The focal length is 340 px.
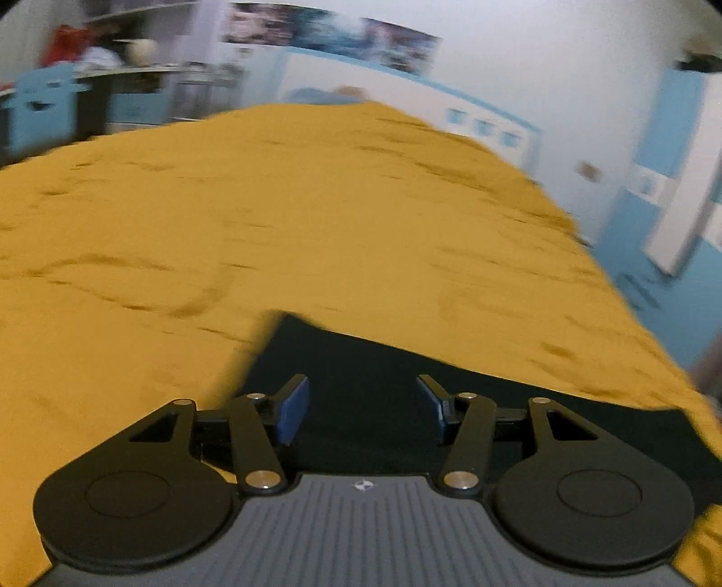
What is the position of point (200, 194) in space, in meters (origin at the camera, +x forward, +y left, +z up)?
(0.503, 0.273, 0.186)

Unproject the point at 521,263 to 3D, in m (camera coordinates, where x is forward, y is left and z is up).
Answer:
(0.730, -0.369, 0.100)

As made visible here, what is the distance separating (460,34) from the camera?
144.2cm

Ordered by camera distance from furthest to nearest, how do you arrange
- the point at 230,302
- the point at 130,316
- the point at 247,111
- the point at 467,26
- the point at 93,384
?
the point at 467,26 → the point at 247,111 → the point at 230,302 → the point at 130,316 → the point at 93,384

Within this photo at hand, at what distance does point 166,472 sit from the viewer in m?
0.058

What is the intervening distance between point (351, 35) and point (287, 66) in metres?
0.417

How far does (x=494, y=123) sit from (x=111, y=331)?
6.787 ft

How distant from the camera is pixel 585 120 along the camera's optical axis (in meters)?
1.613

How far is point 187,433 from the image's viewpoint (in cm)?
7.6

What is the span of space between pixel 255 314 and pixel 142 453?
0.908ft

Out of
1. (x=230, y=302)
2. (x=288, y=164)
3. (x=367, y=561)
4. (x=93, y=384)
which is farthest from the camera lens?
(x=288, y=164)

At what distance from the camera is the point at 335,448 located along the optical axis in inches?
8.04

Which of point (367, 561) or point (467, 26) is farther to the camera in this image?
point (467, 26)

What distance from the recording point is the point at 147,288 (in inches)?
11.90

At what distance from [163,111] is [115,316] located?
1743 mm

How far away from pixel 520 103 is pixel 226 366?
7.065ft

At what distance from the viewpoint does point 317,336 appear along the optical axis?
319 mm

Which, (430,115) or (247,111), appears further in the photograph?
(430,115)

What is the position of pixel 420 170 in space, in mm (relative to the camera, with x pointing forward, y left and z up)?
(1217, -217, 517)

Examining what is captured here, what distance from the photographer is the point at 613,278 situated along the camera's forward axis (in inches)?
72.42

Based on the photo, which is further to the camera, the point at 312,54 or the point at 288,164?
the point at 312,54

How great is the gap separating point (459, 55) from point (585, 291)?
5.247 ft

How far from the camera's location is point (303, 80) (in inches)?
64.95
